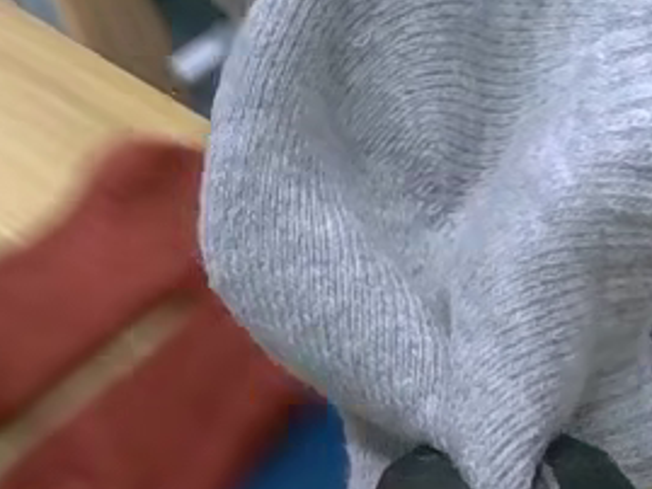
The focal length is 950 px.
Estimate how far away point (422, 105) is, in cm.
10.8
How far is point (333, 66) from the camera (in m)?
0.103
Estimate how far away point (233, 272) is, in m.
0.100
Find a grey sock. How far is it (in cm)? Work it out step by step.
Pixel: (461, 148)
Edge pixels: (229, 307), (650, 328)
Size in the image = sqrt((650 - 229)**2 + (328 - 307)**2) = 422 px
Real size ~ 4.6 cm
Depth = focal length * real size / size in the image = 950 * 4.6 / 422 = 10.4 cm
